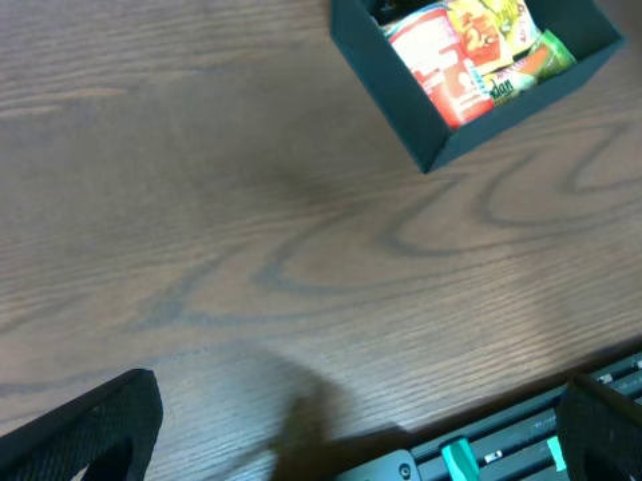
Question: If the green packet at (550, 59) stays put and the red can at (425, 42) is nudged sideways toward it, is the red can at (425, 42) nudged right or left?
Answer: right

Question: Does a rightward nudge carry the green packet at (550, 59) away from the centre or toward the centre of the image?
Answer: away from the centre

